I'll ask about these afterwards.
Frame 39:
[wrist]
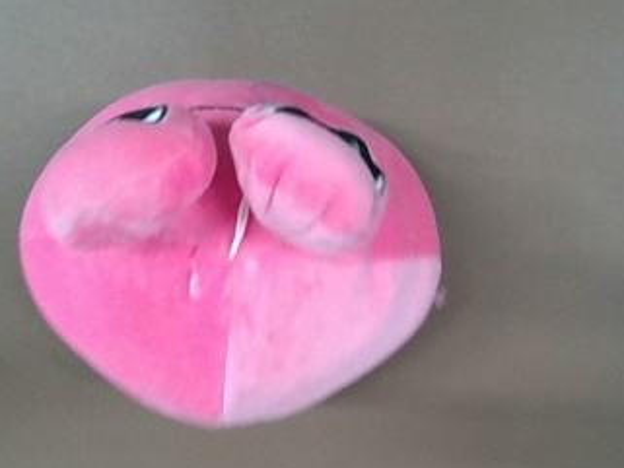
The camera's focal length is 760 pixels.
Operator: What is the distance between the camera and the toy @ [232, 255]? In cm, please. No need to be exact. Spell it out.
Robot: Twenty-seven centimetres
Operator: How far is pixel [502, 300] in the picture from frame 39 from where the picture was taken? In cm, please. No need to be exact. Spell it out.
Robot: Forty-one centimetres
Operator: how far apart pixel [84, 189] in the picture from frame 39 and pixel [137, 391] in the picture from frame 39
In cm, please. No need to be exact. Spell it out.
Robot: Twelve centimetres
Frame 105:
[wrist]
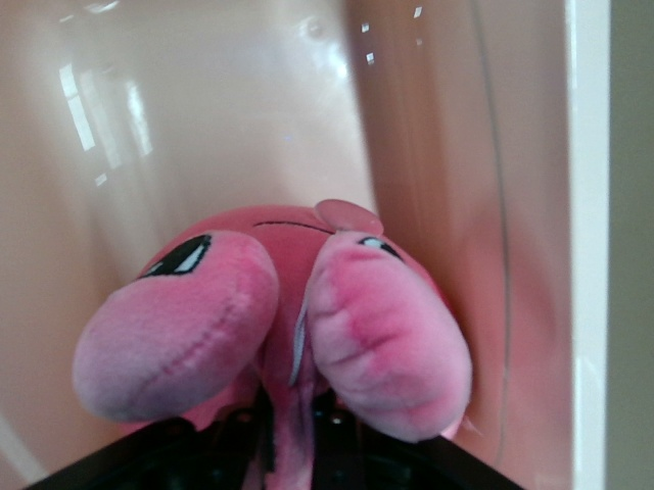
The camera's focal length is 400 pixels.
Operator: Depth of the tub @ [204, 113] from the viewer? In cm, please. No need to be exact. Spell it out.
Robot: Twenty-two centimetres
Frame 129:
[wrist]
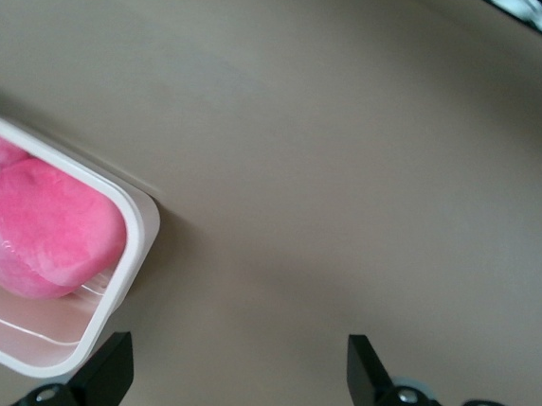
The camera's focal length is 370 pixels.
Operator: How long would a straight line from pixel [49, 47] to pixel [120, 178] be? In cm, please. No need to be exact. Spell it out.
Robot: Twenty centimetres
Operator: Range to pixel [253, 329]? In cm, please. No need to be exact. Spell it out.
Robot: Fifty-two centimetres
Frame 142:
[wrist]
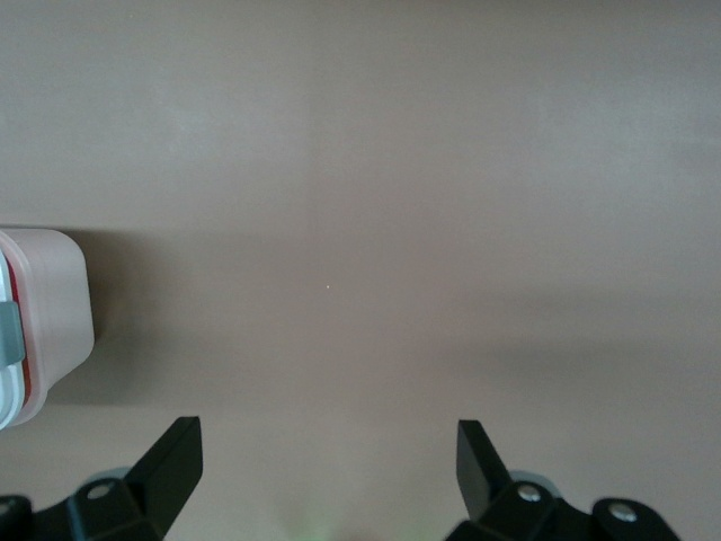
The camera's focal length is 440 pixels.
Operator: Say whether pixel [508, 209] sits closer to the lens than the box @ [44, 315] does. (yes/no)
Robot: No
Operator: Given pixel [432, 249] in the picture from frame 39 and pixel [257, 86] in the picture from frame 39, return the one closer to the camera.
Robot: Pixel [432, 249] in the picture from frame 39
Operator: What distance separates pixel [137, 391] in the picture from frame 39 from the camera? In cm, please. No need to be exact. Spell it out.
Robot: Thirty-two centimetres
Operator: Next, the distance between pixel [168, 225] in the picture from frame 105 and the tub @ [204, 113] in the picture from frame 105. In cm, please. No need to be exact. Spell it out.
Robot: Seven centimetres
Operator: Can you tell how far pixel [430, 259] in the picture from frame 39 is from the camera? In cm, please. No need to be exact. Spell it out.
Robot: Thirty-three centimetres
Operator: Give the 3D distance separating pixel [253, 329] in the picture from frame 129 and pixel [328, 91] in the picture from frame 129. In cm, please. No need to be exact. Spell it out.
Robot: Thirty-five centimetres
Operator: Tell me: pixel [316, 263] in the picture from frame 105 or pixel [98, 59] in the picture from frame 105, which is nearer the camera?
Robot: Pixel [316, 263] in the picture from frame 105
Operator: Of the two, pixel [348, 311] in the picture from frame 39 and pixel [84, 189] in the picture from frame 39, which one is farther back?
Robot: Pixel [348, 311] in the picture from frame 39
